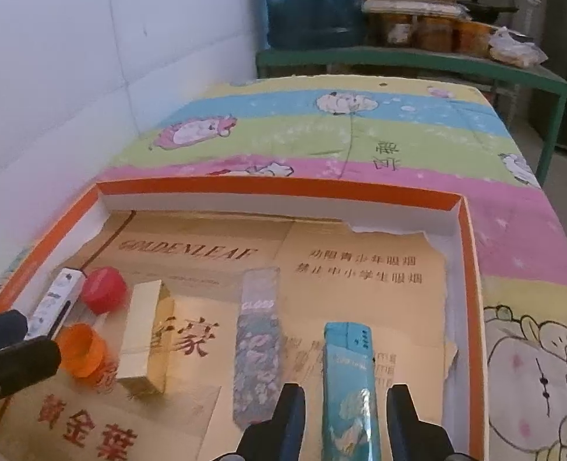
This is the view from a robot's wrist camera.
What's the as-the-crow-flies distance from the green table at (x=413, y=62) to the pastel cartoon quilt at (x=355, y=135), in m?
Roughly 0.567 m in a straight line.

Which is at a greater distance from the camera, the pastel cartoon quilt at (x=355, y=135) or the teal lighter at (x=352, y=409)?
That would be the pastel cartoon quilt.

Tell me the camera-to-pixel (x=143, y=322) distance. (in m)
Depth: 0.169 m.

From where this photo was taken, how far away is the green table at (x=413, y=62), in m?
Roughly 0.781 m from the viewpoint.

